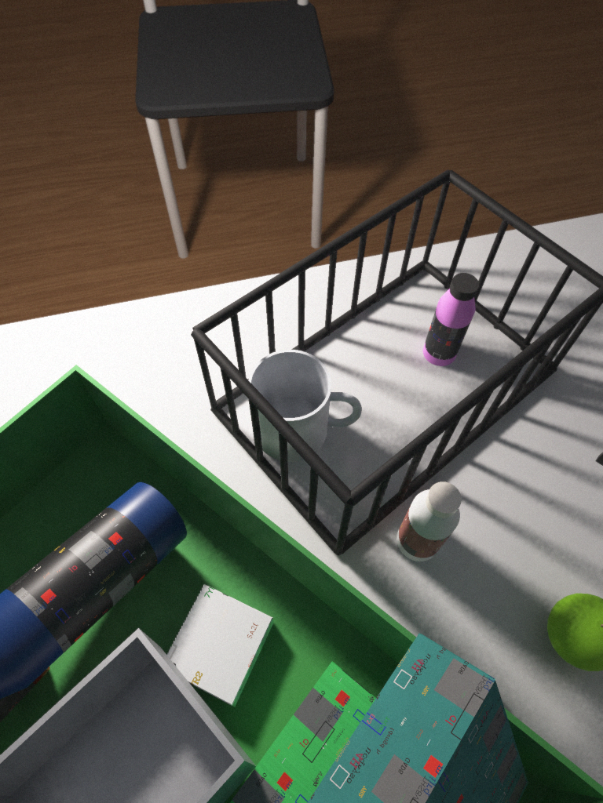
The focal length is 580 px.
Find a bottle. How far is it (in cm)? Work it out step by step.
Location: (451, 320)
Opposite edges: (435, 312), (468, 325)
Size in the image = √((468 - 435)² + (325 - 312)²) = 35 px
Actual size ≈ 4.1 cm
Depth = focal length · actual size / size in the image = 580 · 4.1 / 35 = 67.9 cm
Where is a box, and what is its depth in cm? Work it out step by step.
Location: (220, 644)
Opposite edges: (182, 626), (255, 662)
Size in the image = √((255 - 182)² + (662 - 626)²) = 81 px
Actual size ≈ 7.8 cm
Depth = focal length · actual size / size in the image = 580 · 7.8 / 81 = 55.9 cm
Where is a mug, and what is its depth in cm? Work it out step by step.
Location: (298, 397)
Opposite edges: (270, 354), (337, 426)
Size in the image = √((337 - 270)² + (426 - 354)²) = 98 px
Actual size ≈ 11.8 cm
Depth = focal length · actual size / size in the image = 580 · 11.8 / 98 = 69.8 cm
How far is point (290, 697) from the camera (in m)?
0.563
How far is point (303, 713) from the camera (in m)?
0.504
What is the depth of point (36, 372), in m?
0.747
